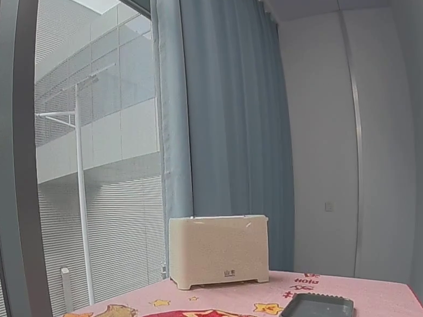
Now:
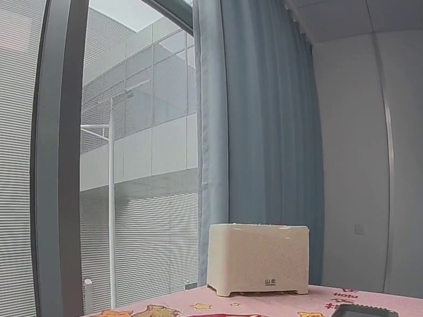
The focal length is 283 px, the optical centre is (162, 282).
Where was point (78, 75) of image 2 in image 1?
[30, 65]
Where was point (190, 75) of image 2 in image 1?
[150, 61]
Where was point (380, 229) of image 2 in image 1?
[350, 206]
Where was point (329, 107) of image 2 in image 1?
[296, 85]
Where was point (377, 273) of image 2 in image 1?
[348, 249]
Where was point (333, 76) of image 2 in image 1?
[299, 54]
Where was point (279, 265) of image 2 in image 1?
[238, 256]
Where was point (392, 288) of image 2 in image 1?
[361, 264]
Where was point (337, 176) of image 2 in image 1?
[305, 155]
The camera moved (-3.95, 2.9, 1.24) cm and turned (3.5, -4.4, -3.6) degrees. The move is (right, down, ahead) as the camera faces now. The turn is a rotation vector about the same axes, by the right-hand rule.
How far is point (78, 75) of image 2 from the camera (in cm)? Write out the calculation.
In image 1: (30, 65)
Lens distortion: too large to triangulate
Estimated depth ~ 65.6 cm
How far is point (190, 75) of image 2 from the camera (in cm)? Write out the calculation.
In image 1: (150, 61)
Lens distortion: too large to triangulate
Estimated depth ~ 117.7 cm
